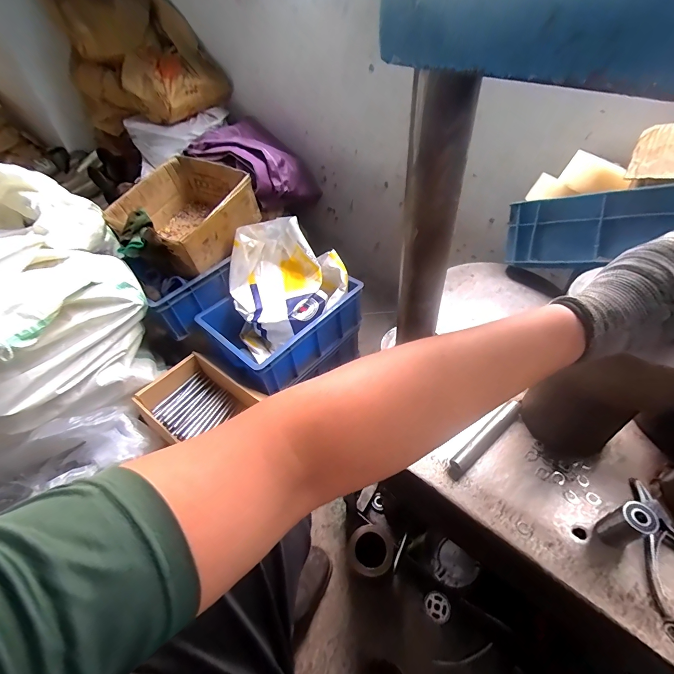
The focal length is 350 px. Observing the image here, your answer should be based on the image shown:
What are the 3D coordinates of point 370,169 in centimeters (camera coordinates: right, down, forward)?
(10.8, -54.2, 113.8)

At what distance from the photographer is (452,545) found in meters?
0.760

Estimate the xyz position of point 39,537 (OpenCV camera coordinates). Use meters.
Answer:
(-0.147, 0.099, 0.174)

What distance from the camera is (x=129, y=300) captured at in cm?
84.0

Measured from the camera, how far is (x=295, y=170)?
3.805ft

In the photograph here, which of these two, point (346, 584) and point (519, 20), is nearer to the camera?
point (519, 20)

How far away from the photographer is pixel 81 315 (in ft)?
2.544

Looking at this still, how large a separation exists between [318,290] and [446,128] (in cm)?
69.0

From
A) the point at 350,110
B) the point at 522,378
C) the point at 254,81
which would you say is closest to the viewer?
the point at 522,378

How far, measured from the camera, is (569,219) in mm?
613

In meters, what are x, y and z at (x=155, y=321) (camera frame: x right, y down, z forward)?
(-0.527, -0.046, 1.020)

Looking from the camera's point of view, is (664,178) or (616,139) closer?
(664,178)

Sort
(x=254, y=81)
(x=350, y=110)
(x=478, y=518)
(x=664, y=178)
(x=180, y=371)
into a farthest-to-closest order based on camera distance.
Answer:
(x=254, y=81) > (x=350, y=110) > (x=180, y=371) > (x=664, y=178) > (x=478, y=518)

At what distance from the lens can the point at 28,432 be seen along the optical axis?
2.481ft

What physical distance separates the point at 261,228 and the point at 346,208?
0.432m

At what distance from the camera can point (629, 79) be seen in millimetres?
197

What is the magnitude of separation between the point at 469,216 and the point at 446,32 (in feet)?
2.739

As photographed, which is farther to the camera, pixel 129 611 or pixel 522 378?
pixel 522 378

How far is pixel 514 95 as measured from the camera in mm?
782

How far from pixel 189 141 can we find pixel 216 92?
11.58 inches

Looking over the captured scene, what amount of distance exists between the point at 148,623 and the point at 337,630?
0.700 m

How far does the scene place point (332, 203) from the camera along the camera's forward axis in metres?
1.352

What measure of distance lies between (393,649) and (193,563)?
0.713 m
